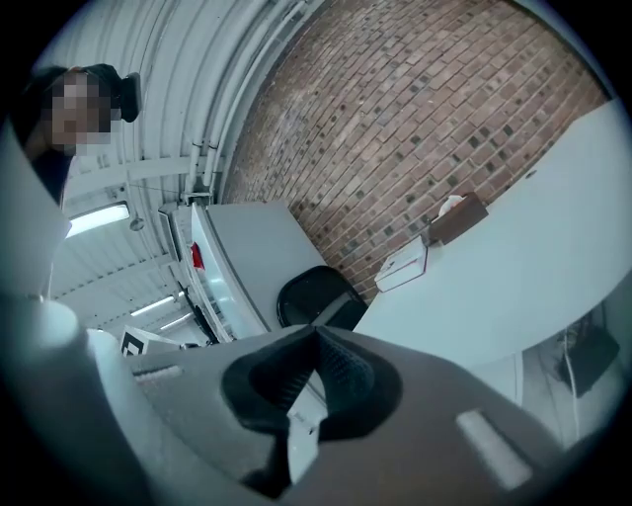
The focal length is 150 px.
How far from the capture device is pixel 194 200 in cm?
155.9

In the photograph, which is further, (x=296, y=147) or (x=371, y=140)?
(x=296, y=147)

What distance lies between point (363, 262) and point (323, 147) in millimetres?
710

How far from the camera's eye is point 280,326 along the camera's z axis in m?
0.534

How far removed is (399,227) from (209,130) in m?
1.866

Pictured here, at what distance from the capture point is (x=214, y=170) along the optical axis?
1362 millimetres

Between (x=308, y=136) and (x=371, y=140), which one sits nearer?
(x=371, y=140)

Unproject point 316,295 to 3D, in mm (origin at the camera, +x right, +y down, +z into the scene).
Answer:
(2, 192, 657)

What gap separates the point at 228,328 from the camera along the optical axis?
858mm

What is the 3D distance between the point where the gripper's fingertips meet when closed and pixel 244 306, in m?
0.502

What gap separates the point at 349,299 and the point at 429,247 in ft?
1.543

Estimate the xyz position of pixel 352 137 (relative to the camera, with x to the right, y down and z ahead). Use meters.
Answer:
(0.188, -0.597, 0.656)

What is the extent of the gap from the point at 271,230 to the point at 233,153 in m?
1.375

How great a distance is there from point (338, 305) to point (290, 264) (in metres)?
0.315

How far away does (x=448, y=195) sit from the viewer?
48.3 centimetres

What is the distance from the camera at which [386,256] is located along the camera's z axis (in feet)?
2.412

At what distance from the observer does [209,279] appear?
705mm

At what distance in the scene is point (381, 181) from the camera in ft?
2.116

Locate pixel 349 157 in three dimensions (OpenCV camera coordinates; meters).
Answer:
(0.174, -0.500, 0.702)

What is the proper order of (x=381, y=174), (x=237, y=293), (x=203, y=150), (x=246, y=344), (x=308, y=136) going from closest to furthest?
(x=246, y=344)
(x=237, y=293)
(x=381, y=174)
(x=308, y=136)
(x=203, y=150)

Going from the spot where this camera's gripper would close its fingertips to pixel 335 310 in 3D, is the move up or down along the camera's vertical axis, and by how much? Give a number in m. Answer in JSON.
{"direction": "down", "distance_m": 0.231}

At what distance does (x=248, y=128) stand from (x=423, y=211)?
1631 millimetres

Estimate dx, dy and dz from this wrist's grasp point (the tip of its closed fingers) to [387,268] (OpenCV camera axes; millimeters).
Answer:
(280, 8, 429)

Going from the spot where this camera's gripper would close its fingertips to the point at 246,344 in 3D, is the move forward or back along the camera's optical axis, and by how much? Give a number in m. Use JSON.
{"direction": "back", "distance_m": 0.034}

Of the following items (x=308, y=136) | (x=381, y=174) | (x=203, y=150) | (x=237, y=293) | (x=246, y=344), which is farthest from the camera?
(x=203, y=150)

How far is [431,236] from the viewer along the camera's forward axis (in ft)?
1.889

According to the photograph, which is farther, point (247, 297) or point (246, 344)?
point (247, 297)
